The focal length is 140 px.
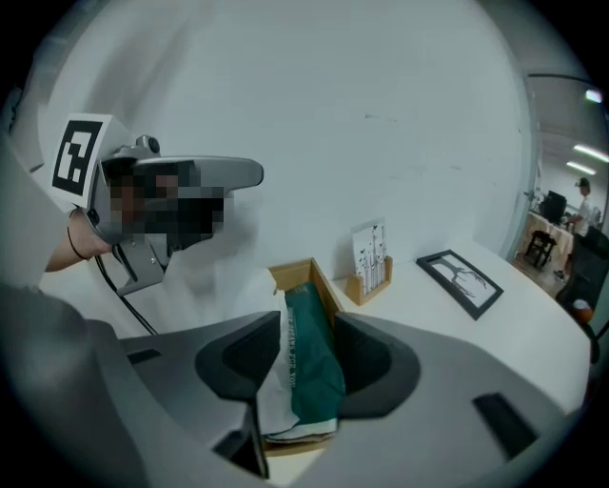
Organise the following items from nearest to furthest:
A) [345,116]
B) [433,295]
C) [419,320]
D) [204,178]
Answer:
[204,178]
[345,116]
[419,320]
[433,295]

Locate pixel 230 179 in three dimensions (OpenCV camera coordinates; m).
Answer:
(-0.058, -0.049, 0.100)

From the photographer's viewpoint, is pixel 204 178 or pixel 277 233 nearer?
pixel 204 178

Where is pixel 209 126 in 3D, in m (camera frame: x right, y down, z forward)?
(-0.140, -0.169, 0.153)

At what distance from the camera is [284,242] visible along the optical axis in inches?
9.85

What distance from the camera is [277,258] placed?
26.2 centimetres

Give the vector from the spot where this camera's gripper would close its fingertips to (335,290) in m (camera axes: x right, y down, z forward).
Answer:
(0.071, 0.049, 0.185)

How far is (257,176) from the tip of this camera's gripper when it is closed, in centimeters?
11.7

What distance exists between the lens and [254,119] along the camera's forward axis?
162 mm

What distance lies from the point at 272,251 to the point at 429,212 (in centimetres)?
36.3

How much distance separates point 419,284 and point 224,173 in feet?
1.279

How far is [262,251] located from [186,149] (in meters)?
0.211

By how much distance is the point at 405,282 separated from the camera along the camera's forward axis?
0.278 metres

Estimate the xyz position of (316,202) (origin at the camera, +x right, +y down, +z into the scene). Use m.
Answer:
(0.018, -0.065, 0.230)

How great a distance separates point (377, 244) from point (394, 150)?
17.8cm

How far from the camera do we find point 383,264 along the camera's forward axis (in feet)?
0.910

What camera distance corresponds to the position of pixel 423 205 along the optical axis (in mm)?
263

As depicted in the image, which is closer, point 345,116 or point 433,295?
point 345,116

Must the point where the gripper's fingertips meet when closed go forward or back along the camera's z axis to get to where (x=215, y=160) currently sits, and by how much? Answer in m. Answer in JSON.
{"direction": "back", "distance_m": 0.020}

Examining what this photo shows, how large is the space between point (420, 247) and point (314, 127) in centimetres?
36.0

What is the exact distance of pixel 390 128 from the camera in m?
0.189

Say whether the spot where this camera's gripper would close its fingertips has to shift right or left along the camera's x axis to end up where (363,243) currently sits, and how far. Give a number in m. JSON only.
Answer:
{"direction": "right", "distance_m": 0.109}

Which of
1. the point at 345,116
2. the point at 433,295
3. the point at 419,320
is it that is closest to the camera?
the point at 345,116

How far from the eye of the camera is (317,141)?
18.9cm

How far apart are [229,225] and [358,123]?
266 millimetres

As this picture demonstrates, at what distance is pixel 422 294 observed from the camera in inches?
9.58

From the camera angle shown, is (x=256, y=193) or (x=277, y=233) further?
(x=277, y=233)
